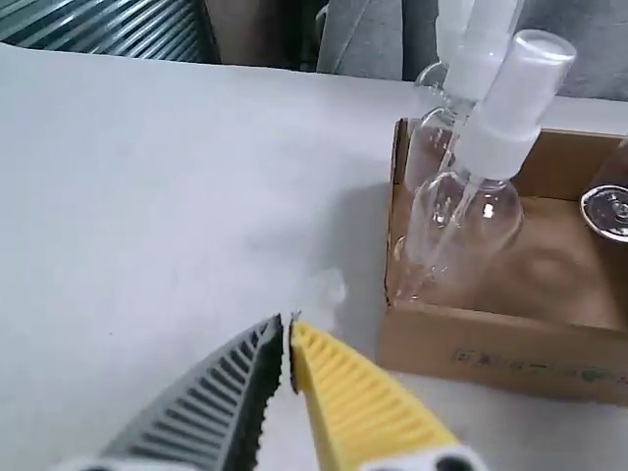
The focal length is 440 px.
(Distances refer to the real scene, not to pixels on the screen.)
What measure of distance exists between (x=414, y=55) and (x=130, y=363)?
0.365 m

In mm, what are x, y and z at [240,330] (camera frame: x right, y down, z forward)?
(-37, 47, 222)

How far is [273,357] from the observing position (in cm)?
11.7

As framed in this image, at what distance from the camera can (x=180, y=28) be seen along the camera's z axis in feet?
2.742

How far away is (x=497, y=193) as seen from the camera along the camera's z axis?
156 millimetres

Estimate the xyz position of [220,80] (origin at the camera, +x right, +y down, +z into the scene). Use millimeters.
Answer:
(-85, -139, 398)

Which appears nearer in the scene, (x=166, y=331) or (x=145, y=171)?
(x=166, y=331)

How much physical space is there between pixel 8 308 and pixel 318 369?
200 mm

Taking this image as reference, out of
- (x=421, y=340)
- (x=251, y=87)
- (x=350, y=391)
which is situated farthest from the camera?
(x=251, y=87)

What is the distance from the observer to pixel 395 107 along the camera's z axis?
14.65 inches

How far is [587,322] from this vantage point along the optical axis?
0.756 ft

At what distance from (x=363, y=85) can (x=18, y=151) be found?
278 mm

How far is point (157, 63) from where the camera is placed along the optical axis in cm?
41.9

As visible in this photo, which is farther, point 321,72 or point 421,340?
point 321,72

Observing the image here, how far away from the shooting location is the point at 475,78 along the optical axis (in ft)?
0.578

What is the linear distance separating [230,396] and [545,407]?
0.167 meters

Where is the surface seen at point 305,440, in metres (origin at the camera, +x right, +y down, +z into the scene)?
(-0.004, 0.086, 0.187)

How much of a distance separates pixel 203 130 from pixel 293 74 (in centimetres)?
11.6

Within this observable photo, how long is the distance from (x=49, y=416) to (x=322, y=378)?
0.499ft

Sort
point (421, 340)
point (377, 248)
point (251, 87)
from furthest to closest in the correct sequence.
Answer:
point (251, 87) → point (377, 248) → point (421, 340)

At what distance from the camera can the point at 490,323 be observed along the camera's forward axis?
168mm

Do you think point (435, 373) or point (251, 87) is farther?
point (251, 87)

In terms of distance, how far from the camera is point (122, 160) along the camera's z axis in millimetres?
315
